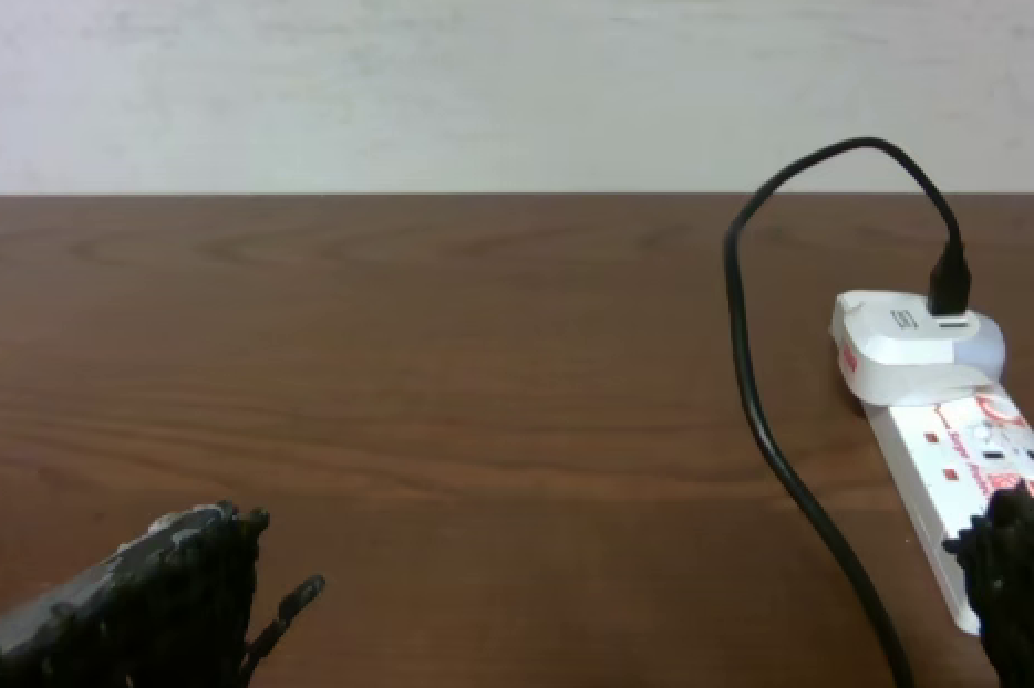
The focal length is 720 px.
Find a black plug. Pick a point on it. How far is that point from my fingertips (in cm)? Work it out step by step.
Where the fingertips would meet: at (596, 569), depth ≈ 9.5 cm
Black plug: at (950, 277), depth ≈ 32.8 cm
Ahead = object depth − fingertip depth = 32.8 − 9.5 = 23.3 cm
Right of the fingertips ≈ 16.2 cm
Down from the fingertips ≈ -4.8 cm
Straight-line distance = √(ahead² + right² + down²) = √(23.3² + 16.2² + (-4.8)²) = 28.8 cm
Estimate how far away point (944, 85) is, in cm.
56.9
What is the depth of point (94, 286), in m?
0.513
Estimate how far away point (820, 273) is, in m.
0.491
